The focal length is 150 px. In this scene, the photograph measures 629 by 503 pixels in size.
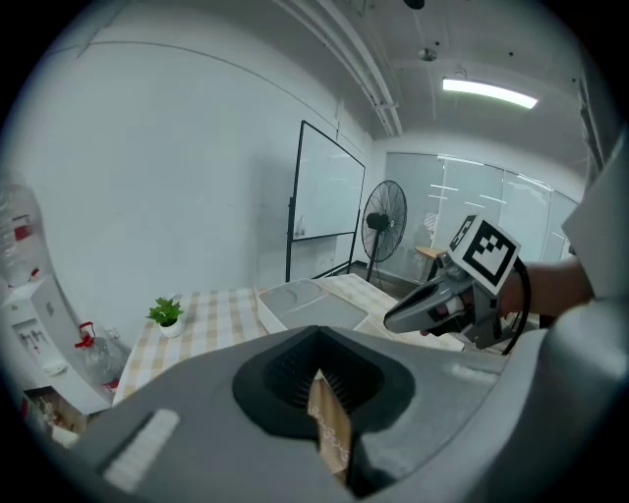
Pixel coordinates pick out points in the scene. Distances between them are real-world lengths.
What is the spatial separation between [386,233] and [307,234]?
79.6 cm

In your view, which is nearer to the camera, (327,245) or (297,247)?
(297,247)

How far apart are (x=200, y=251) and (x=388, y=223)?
1529 millimetres

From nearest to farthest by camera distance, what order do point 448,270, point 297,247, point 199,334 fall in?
point 448,270, point 199,334, point 297,247

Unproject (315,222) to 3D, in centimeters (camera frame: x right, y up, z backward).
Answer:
(0.4, 26.0, -124.5)

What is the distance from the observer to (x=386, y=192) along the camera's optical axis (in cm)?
130.8

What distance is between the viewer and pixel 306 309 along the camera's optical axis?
1.170 feet

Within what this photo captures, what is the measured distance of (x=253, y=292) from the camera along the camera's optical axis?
20.94 inches

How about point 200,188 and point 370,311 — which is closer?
point 370,311

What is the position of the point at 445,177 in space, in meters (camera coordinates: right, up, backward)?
(2.132, 1.243, -1.808)

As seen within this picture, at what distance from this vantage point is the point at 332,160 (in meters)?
1.200

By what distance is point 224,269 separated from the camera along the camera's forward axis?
101.5 cm

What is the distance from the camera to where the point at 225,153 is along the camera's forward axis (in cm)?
78.9

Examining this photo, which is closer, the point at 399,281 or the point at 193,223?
the point at 193,223

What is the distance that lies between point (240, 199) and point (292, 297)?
0.906 metres

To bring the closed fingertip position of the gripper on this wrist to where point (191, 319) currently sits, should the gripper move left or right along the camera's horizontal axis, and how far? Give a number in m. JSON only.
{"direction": "left", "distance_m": 0.375}

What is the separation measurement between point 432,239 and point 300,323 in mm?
2756

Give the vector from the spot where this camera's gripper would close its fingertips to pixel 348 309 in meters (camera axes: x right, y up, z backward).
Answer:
(0.079, -0.098, -0.265)

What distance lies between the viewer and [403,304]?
20.2cm

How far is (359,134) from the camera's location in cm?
194.3

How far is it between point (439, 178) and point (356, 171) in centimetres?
162.5

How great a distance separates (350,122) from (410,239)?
2137 mm

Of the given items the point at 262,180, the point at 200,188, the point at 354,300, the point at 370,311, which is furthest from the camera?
the point at 262,180

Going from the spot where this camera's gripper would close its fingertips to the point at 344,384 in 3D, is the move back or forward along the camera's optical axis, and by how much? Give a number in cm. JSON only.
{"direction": "back", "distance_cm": 3.5}

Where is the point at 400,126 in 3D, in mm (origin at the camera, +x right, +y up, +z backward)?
(1398, 2093, -1797)

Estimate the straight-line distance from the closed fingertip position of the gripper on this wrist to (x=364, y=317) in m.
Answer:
0.287

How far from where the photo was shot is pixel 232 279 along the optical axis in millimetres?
1080
